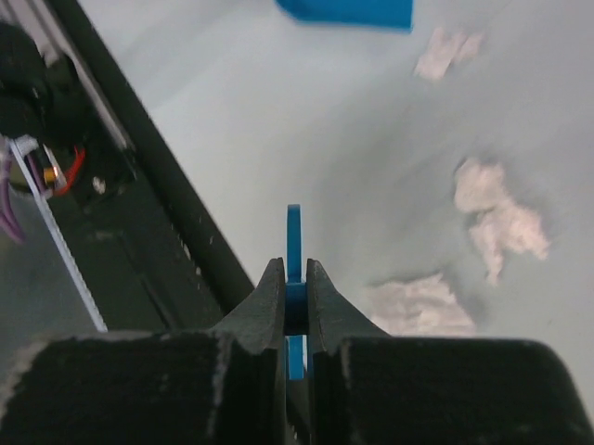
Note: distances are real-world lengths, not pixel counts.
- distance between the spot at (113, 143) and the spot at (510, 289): 45.1 centimeters
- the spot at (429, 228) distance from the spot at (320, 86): 19.2 centimeters
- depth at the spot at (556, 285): 32.7 centimeters
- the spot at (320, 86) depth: 39.7 centimeters
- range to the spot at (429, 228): 35.4 centimeters
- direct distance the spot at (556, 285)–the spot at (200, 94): 41.7 centimeters
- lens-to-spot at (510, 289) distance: 33.3 centimeters
